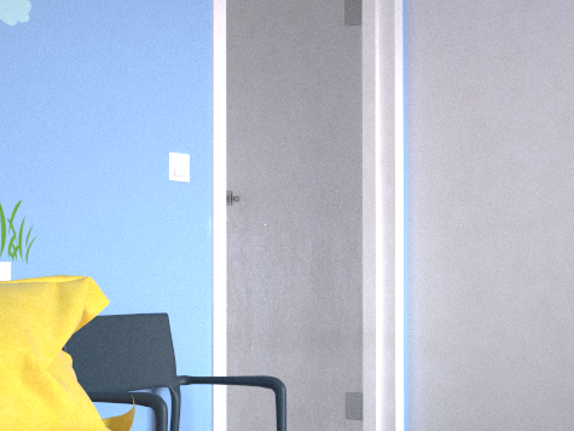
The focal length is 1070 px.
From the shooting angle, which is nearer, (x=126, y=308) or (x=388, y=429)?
(x=126, y=308)

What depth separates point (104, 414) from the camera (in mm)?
2892

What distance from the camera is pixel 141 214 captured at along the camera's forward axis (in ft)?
9.92

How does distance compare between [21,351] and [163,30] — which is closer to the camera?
[21,351]

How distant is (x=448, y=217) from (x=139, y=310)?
1.40 m

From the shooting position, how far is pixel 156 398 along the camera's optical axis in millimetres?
2452

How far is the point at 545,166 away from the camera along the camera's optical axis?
12.1 ft

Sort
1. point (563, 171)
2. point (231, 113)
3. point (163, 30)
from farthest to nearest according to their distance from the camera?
point (231, 113)
point (563, 171)
point (163, 30)

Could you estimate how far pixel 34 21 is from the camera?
9.10ft

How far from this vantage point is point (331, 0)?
13.7 ft

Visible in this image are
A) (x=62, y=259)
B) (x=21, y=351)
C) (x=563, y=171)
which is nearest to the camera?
(x=21, y=351)

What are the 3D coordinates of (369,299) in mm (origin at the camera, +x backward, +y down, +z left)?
(-4011, 317, -310)

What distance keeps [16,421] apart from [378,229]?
94.4 inches

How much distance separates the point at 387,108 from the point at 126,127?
1328 mm

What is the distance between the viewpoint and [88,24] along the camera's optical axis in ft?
9.53

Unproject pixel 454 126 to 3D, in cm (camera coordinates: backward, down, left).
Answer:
(-395, -33, -62)

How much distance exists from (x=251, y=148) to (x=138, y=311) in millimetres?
1502

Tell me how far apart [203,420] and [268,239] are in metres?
1.25

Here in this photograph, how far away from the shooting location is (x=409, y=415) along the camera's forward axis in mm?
4016

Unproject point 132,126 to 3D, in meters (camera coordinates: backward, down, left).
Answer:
(-3.01, -0.24, 0.42)

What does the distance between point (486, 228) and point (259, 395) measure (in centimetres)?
117

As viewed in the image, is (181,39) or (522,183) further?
(522,183)

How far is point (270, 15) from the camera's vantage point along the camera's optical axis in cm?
435
